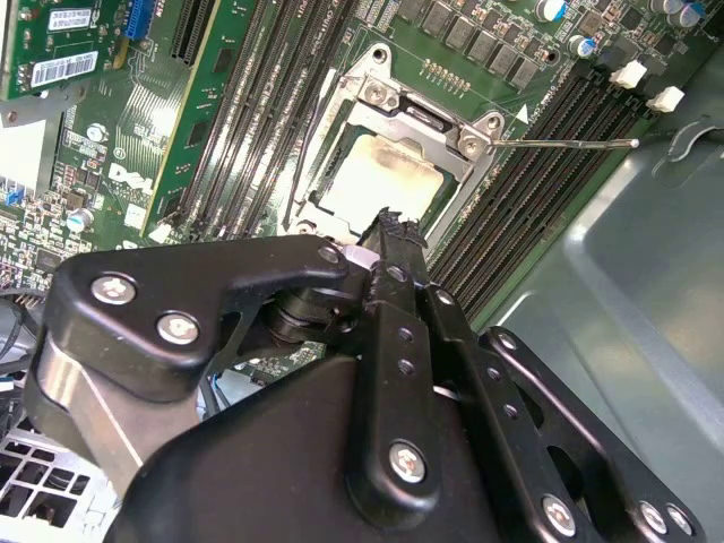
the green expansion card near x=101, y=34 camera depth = 14.5 centimeters
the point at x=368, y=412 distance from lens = 6.9 centimeters
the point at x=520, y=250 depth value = 22.4 centimeters
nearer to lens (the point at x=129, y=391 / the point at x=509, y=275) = the point at x=129, y=391
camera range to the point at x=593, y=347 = 17.9 centimeters
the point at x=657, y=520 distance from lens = 7.8 centimeters
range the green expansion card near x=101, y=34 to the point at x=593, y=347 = 21.1 centimeters
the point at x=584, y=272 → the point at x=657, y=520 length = 13.8 centimeters
